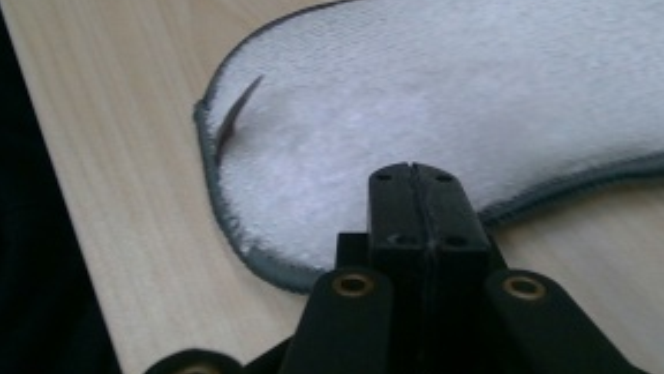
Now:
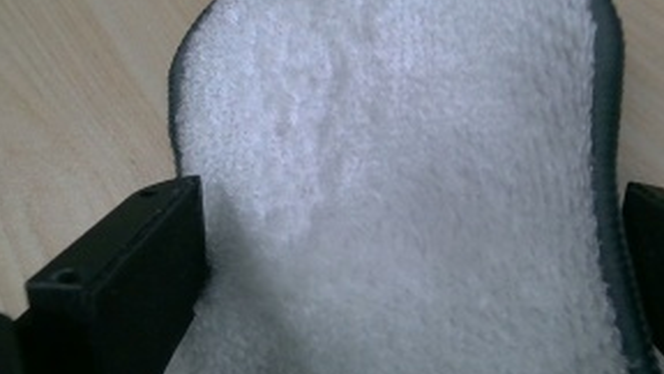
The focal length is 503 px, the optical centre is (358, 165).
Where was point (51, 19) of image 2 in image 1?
out of view
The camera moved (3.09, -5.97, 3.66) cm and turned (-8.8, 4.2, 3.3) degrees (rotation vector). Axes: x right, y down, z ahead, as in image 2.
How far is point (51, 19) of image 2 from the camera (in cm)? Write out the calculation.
In image 1: out of view, so can't triangulate
Estimated depth ≈ 14.3 cm
